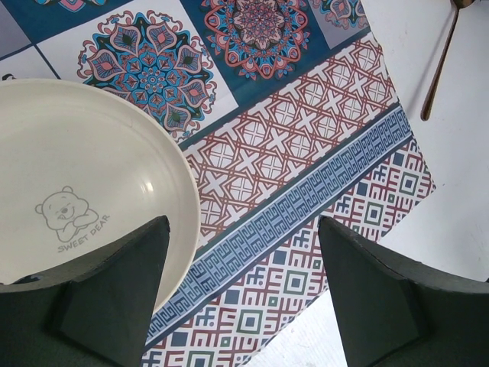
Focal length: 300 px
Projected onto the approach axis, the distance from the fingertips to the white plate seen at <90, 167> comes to 8 centimeters.
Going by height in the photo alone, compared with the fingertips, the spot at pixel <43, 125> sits higher.
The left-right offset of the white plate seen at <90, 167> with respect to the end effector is 12 centimeters to the left.
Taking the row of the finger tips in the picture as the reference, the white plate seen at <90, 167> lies above it.
